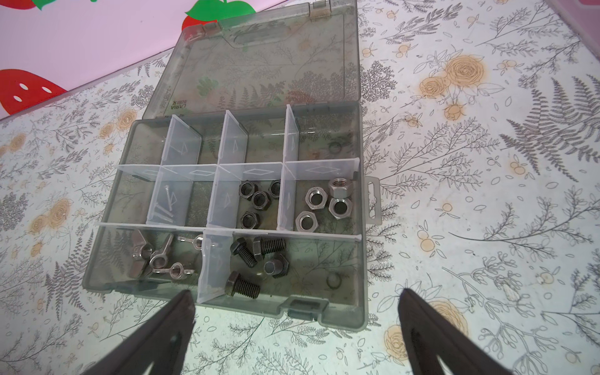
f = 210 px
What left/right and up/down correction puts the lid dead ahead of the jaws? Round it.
Left 3 centimetres; up 11 centimetres
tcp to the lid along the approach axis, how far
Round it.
31 centimetres
